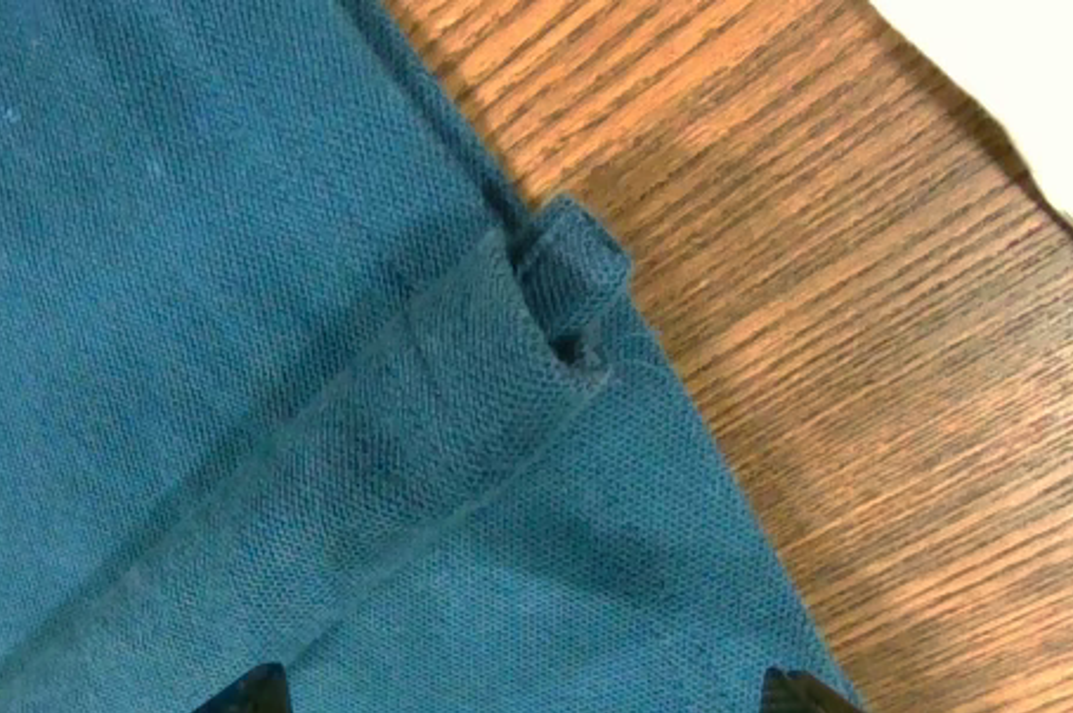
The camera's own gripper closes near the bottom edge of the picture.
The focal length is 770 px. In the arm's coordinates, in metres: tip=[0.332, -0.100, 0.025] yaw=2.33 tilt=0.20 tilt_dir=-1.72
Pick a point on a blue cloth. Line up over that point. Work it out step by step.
Blue cloth: at (244, 411)
Spot straight below the gripper: (567, 586)
Offset right in the image ≈ -0.055 m
Offset up in the image ≈ 0.026 m
Image right, in the arm's axes = (cos(yaw), sin(yaw)) = (cos(2.33), sin(2.33)) = (-0.688, 0.725)
Image up, in the arm's axes = (-sin(yaw), cos(yaw)) = (-0.725, -0.688)
Move = offset right × image right + offset up × image up = -0.055 × (-0.688, 0.725) + 0.026 × (-0.725, -0.688) = (0.019, -0.058) m
Target = tip + move = (0.332, -0.100) + (0.019, -0.058) = (0.351, -0.158) m
Distance to move = √(0.019² + (-0.058)²) = 0.061 m
Lined up before the move (within 0.02 m)? 0.061 ≥ 0.02, so no
